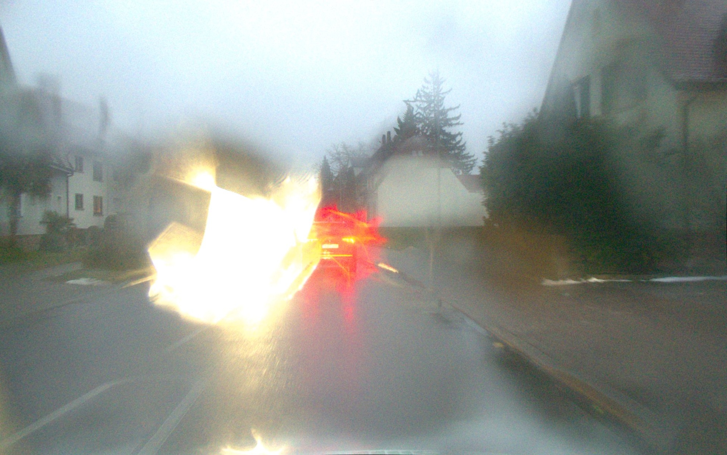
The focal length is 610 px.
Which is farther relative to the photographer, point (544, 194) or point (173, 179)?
point (173, 179)

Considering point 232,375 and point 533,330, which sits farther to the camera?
point 533,330

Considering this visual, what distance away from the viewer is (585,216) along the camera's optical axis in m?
14.5

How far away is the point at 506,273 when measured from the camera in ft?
57.0

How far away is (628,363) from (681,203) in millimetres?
12218

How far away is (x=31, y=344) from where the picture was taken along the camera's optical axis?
8.85m

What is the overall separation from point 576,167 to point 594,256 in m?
2.12

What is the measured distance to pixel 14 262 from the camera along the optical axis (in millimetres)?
23192

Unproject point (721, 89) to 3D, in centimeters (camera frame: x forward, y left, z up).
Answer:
(1667, -960, 348)

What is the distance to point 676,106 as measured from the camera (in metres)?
17.0

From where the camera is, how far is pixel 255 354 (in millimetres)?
7485

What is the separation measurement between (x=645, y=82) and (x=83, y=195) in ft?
140

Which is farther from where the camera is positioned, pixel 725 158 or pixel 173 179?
pixel 173 179

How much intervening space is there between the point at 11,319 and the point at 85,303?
2311 millimetres

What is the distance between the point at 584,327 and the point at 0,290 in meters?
14.1

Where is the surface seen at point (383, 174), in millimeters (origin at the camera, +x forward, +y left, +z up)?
(63711, -1408, 4838)

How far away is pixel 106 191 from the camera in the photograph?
52692 millimetres

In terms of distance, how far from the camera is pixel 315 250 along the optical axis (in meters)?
19.1

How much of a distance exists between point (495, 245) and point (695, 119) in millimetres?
6414

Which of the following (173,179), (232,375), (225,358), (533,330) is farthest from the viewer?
(173,179)

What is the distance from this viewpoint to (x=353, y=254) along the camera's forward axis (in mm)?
19237

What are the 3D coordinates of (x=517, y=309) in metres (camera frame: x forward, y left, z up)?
(10.68, -2.59, -1.43)

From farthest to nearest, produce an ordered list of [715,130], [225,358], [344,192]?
[344,192] > [715,130] > [225,358]
